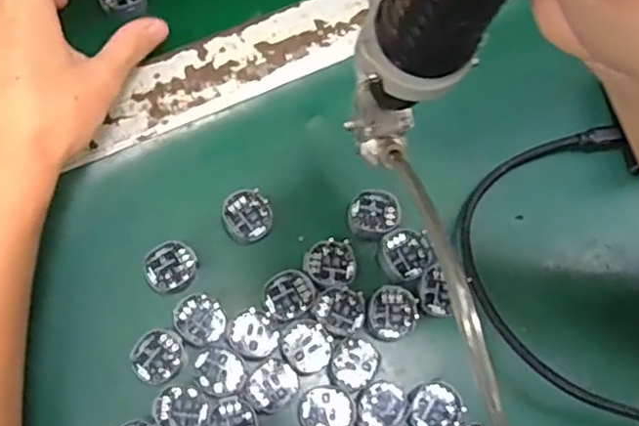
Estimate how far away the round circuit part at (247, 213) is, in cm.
35.9
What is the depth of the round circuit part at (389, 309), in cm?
34.6
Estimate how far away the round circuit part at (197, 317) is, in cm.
33.9
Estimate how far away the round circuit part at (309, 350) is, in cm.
33.8
